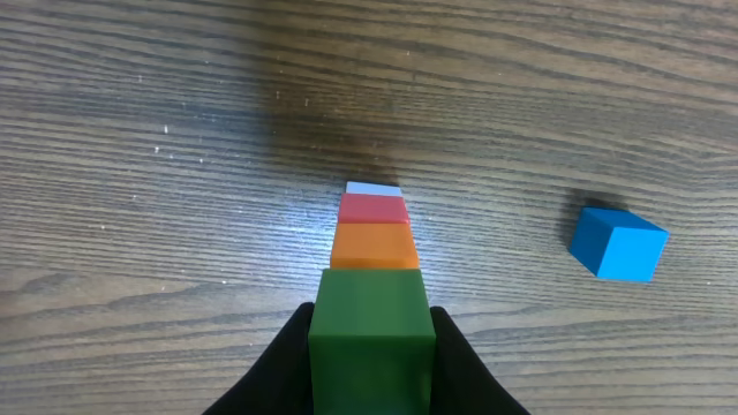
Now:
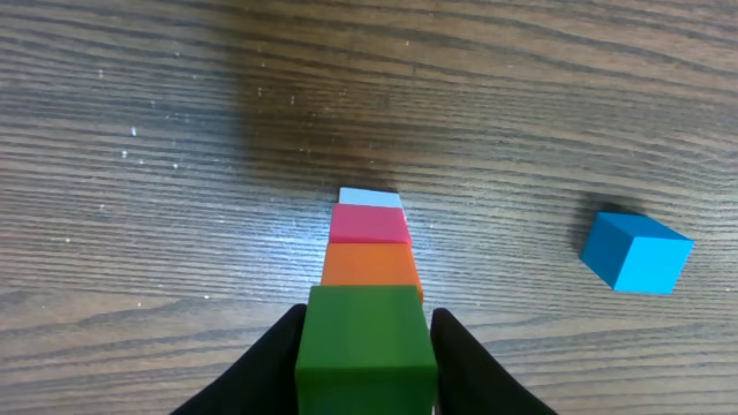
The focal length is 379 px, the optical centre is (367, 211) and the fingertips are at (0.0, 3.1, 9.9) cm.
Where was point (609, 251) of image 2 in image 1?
[593, 243]
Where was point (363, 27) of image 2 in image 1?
[370, 39]
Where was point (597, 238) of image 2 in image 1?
[583, 231]
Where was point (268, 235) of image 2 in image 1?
[281, 225]
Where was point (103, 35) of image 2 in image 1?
[144, 45]
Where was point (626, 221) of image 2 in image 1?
[609, 216]
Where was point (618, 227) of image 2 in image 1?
[600, 220]
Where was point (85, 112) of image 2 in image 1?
[125, 112]
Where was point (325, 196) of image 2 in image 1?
[334, 189]
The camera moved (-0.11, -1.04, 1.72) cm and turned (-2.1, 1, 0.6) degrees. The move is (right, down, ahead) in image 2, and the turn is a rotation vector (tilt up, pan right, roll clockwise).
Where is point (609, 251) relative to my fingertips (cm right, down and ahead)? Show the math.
Same point in image 1: (593, 243)
Lens distortion: small
Corrected for the turn = (593, 243) rotated by (2.1, -1, -0.6) degrees = (584, 226)
Shift in x = 584 - 609 = -25 px
Pixels from centre = 584 - 367 = 217 px
Depth = (focal length × move right - pixels from centre × move ahead) / shift = (379 × (-0.11) - 217 × 1.72) / (-25) = (-41.69 - 373.24) / (-25) = -414.93 / (-25) = 16.6 cm
Right of the camera = (x - centre x) × depth / focal length = (609 - 367) × 16.6 / 379 = 10.6 cm
Down from the camera = (y - centre y) × depth / focal length = (251 - 211) × 16.6 / 379 = 1.8 cm
Offset = (right, down, depth) - fingertips = (10.6, 1.8, 16.6) - (0.0, 3.1, 9.9) = (10.6, -1.3, 6.7) cm
Would the fingertips close on that exact spot? no
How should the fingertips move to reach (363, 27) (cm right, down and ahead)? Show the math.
Same point in image 1: (370, 39)
Lens distortion: small
Corrected for the turn = (370, 39) rotated by (2.1, -1, -0.6) degrees = (361, 22)
Shift in y = 22 - 27 = -5 px, too small to triangulate
Depth ≈ 14.2 cm
Right of the camera = (x - centre x) × depth / focal length = (363 - 367) × 14.2 / 379 = -0.1 cm
Down from the camera = (y - centre y) × depth / focal length = (27 - 211) × 14.2 / 379 = -6.9 cm
Offset = (right, down, depth) - fingertips = (-0.1, -6.9, 14.2) - (0.0, 3.1, 9.9) = (-0.1, -10.0, 4.3) cm
Would the fingertips close on that exact spot? no
